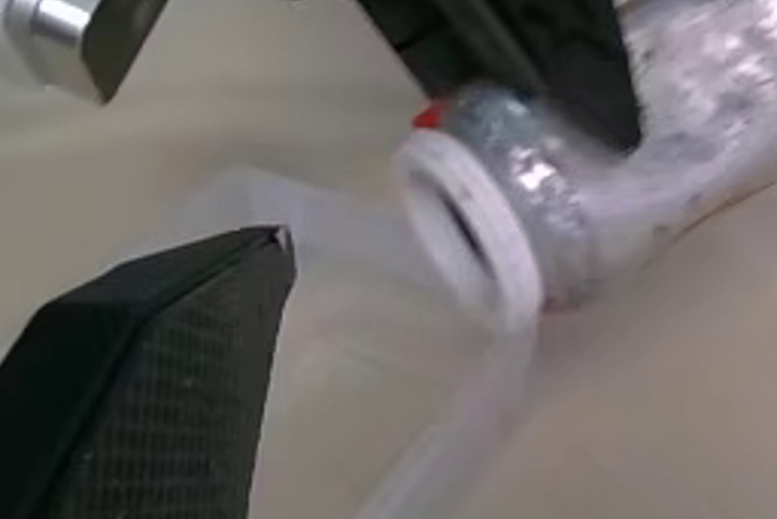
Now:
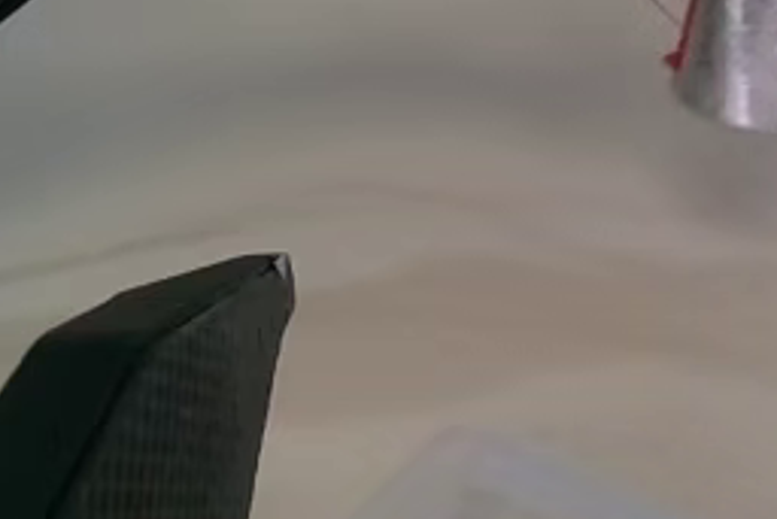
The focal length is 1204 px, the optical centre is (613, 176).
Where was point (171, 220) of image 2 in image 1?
out of view
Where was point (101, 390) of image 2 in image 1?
on the gripper
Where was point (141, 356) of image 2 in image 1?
on the gripper
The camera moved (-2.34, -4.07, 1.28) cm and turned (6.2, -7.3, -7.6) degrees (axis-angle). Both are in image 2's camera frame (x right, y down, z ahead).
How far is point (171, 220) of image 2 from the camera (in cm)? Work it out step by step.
Match in image 1: out of view, so can't triangulate
Depth by eye ≈ 44.9 cm
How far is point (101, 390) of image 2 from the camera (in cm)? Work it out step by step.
Match in image 1: it moves with the camera, so can't triangulate
Depth by eye ≈ 7.0 cm
